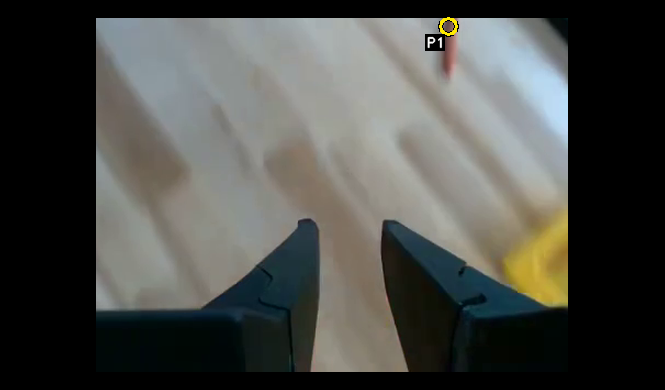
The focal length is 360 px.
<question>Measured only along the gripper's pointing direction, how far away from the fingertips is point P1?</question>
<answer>approximately 9.0 in</answer>
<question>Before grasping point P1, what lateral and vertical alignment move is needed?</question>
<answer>3.8 in right; 2.6 in up</answer>
